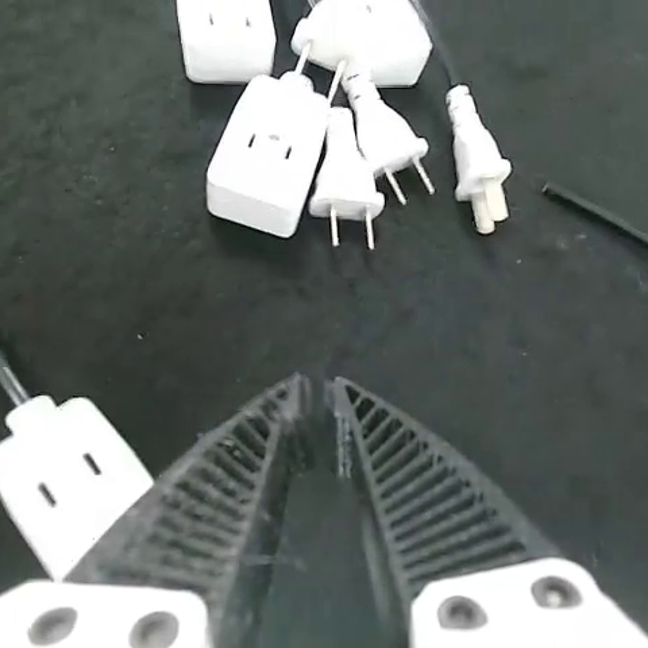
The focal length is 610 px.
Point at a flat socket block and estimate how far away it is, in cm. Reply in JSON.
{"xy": [259, 164], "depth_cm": 19.1}
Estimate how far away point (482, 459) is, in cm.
19.8
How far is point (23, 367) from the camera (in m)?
0.175
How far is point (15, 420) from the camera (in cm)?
16.2
